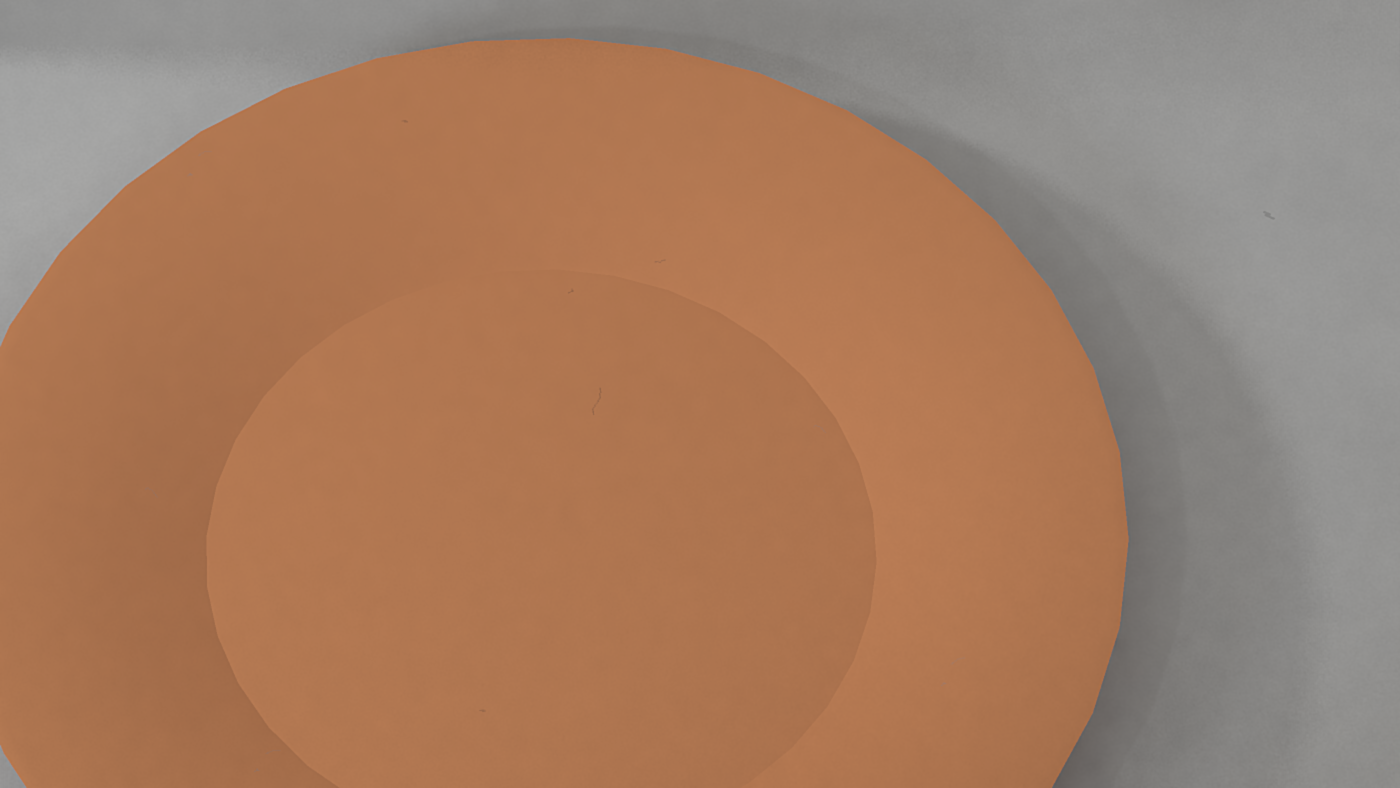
**What's the distance from my viewpoint to the spot at column 422, row 413 in m?**
1.30 m

**What's the depth to the spot at column 518, row 670 in m?**
1.27 m

**How far does the spot at column 1326, row 527 lie from the point of view of this shot in m?**
1.29 m

**What is the distance between the camera and the spot at column 131, row 535 in m?**
1.28 m

**The spot at column 745, row 713 — depth in m?**
1.26 m

**distance the spot at column 518, row 670 and the spot at column 499, row 703
In m, please.**
0.01 m

**Could you estimate how far the spot at column 699, row 424 is from the camera in m?**
1.30 m

**Depth estimate for the spot at column 499, row 703, please. In m, please.**
1.26 m

